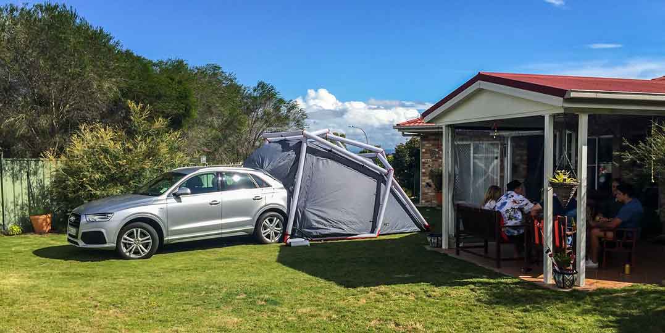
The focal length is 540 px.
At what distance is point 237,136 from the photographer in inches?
1500

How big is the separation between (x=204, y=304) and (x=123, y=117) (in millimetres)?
12890

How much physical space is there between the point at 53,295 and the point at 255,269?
282 centimetres

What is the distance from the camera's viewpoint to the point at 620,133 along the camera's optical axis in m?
10.8

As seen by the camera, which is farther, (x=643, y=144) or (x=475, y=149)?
(x=475, y=149)

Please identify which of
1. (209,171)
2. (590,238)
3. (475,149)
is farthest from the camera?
(475,149)

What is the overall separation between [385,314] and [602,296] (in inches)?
109

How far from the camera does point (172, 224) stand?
9641 millimetres

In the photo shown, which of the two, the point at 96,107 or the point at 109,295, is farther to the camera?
the point at 96,107

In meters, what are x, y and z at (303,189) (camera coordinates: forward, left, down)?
(11.27, 0.60, 0.47)

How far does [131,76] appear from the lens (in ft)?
59.4

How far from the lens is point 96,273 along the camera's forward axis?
8.20 meters

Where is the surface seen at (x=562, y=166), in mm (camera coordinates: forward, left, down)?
(10859, -4590, 0)

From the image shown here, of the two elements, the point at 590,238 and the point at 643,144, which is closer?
the point at 643,144

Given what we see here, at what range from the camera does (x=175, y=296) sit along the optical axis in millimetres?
6715

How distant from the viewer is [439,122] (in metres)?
10.1

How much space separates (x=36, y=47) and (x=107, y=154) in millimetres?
4296

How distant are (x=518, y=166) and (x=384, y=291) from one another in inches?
295

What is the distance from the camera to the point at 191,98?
22.3 meters

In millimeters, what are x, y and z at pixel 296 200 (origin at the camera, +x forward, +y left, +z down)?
(11000, 723, 686)

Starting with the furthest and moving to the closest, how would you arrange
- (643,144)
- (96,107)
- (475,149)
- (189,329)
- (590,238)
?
(96,107) → (475,149) → (590,238) → (643,144) → (189,329)

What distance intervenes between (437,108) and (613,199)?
13.3 ft

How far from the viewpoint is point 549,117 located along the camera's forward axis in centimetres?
707
